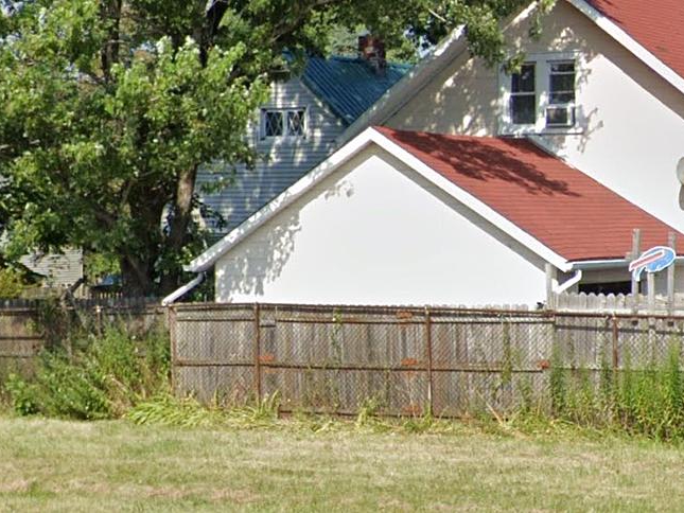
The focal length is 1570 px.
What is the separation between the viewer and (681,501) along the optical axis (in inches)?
570

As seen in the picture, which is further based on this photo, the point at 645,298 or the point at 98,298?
the point at 98,298

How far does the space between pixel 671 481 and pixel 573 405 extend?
342cm

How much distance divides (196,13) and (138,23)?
956 mm

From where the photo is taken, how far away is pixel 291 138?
3495cm

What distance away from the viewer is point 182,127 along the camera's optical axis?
21.7m

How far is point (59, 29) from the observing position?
21.0 metres

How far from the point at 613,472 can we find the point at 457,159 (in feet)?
28.4

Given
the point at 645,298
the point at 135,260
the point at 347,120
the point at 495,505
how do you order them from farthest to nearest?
the point at 347,120 > the point at 135,260 > the point at 645,298 > the point at 495,505

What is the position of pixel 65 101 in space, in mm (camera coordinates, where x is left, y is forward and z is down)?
(3702, 21092, -2078)

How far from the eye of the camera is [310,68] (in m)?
35.2

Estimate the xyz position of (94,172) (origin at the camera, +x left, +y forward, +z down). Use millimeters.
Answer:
(3285, 20962, -1121)

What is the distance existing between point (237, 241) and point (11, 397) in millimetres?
4134

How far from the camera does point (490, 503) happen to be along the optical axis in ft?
47.4

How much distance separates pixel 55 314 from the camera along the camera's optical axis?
72.7 feet

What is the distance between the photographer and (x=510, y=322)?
1932cm

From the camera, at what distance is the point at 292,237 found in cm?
2365

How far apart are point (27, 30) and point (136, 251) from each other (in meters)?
4.36

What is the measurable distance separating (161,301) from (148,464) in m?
6.90

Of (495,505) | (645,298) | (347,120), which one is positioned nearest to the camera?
(495,505)

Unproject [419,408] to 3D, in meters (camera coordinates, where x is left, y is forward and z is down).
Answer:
(-0.97, 19.76, 1.91)

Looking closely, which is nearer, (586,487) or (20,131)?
(586,487)

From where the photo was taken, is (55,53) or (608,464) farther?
(55,53)
